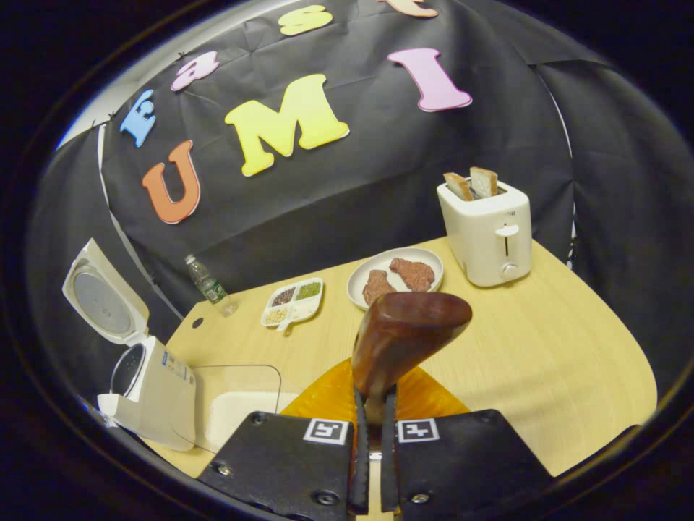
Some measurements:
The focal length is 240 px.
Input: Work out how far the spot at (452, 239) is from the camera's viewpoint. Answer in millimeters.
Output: 422 millimeters, roughly.
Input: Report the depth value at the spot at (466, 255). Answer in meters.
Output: Looks like 0.343 meters.
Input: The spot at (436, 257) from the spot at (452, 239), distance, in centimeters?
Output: 5.6 centimeters or so.
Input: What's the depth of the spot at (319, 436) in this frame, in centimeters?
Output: Approximately 5.6 centimeters.
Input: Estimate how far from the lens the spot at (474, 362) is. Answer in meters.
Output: Looks like 0.238 meters.
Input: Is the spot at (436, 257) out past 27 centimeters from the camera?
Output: Yes
